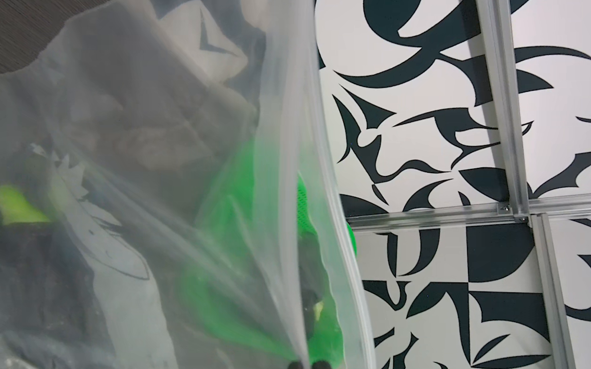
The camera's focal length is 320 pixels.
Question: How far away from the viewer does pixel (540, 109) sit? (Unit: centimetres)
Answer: 49.5 centimetres or so.

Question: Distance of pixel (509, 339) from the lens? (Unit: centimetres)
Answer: Roughly 60.9 centimetres.

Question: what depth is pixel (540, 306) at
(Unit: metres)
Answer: Looks like 0.610 metres.

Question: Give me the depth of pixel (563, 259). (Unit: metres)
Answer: Approximately 0.623 metres.

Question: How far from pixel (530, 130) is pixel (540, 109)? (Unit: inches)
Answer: Around 1.8 inches.

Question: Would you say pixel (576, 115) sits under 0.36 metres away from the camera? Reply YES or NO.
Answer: NO.

